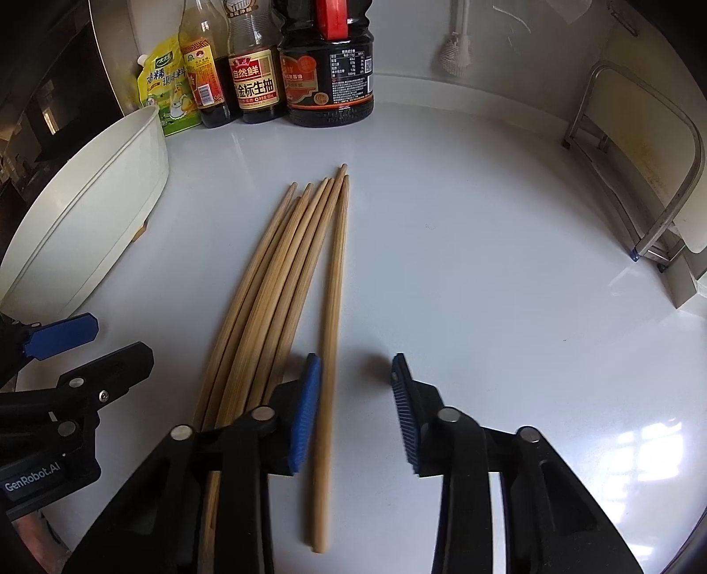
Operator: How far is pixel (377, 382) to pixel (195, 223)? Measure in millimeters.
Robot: Around 180 mm.
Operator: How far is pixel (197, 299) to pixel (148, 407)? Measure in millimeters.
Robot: Around 75 mm.
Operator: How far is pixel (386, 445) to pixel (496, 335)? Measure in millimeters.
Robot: Around 82 mm.
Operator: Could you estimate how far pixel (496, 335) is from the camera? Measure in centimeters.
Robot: Around 13.5 cm.
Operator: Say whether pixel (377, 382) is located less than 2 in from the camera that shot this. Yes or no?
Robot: No.
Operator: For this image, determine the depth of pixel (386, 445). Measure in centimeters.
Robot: Around 11.1 cm.
